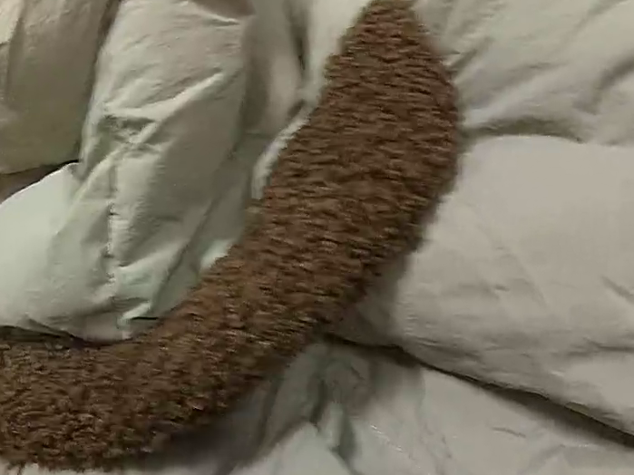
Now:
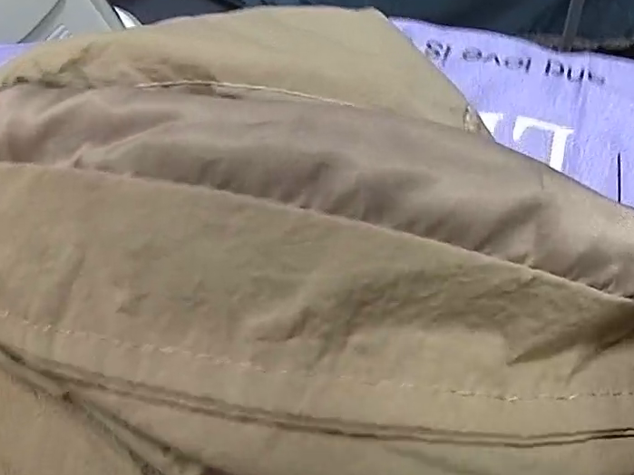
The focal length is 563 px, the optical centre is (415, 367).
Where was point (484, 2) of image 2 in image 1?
out of view
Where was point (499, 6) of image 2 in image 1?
out of view
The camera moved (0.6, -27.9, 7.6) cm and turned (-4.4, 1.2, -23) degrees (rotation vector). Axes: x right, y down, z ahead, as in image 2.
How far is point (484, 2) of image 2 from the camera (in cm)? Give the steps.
Match in image 1: out of view, so can't triangulate
Estimated depth ~ 60.0 cm
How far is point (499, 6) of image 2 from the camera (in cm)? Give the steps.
Match in image 1: out of view, so can't triangulate
Estimated depth ~ 59.7 cm
